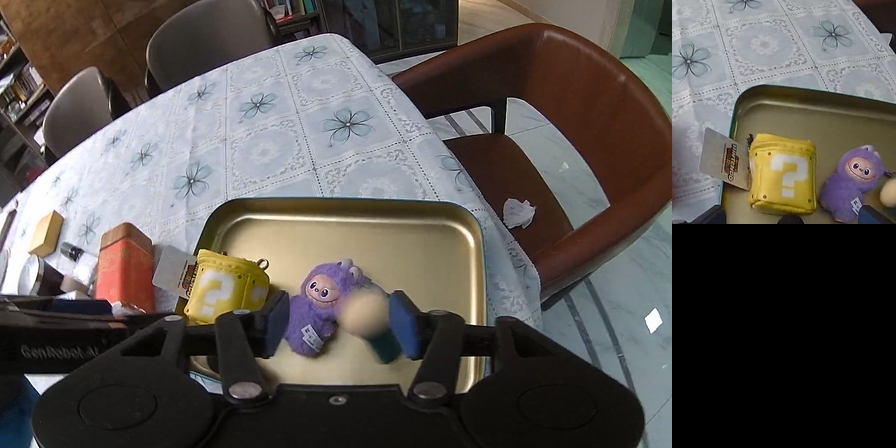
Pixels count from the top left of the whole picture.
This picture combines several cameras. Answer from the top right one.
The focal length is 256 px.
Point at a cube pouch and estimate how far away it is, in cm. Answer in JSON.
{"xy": [783, 174], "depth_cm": 23.9}
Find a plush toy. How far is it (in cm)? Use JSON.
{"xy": [848, 184], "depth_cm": 28.6}
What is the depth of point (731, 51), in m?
0.372
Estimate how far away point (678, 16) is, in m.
0.389
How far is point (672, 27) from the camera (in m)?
0.377
